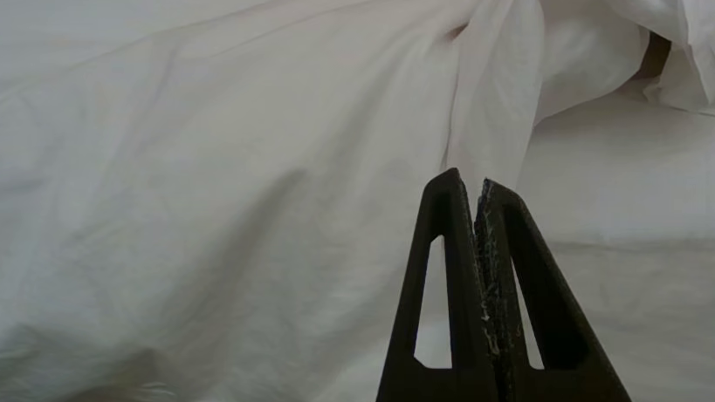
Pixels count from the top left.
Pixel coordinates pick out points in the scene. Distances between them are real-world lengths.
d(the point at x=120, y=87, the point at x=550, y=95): 21.7 centimeters
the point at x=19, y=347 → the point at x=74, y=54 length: 16.9 centimeters
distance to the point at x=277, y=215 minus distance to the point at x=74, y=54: -8.9 centimeters
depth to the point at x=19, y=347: 29.3 centimeters
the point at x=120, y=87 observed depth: 30.4 centimeters
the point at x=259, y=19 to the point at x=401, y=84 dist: 9.8 centimeters
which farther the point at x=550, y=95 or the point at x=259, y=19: the point at x=259, y=19
